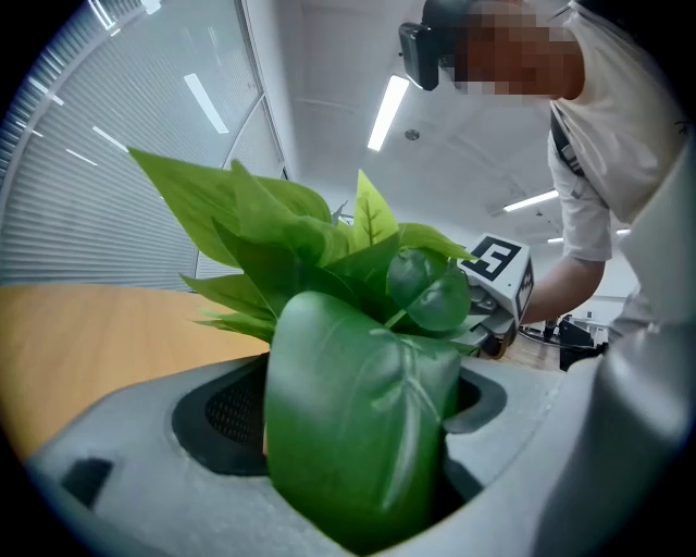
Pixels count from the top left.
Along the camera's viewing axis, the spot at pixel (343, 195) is 320.0 cm out.
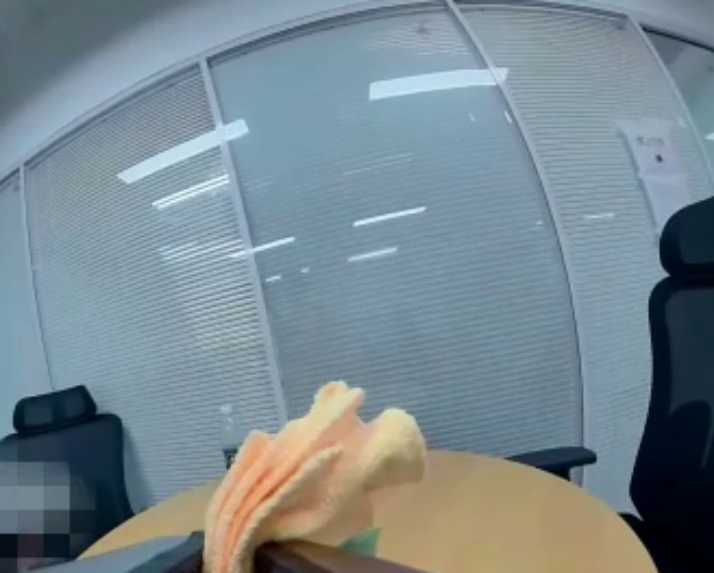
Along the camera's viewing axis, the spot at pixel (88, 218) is 115.8 cm out.
